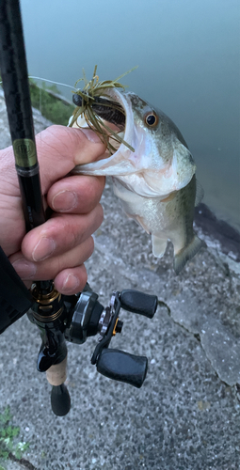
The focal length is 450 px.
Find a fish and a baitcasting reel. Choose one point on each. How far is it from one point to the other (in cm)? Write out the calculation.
Fish: at (152, 175), depth ~ 38.3 cm
Baitcasting reel: at (82, 327), depth ~ 38.0 cm
Difference across the image ~ 14.1 cm
Depth difference = 38.3 - 38.0 = 0.3 cm
Total distance = sqrt(difference across the image**2 + depth difference**2) = sqrt(14.1**2 + 0.3**2) = 14.1 cm
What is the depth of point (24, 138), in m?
0.262
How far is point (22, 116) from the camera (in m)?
0.255
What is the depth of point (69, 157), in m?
0.353
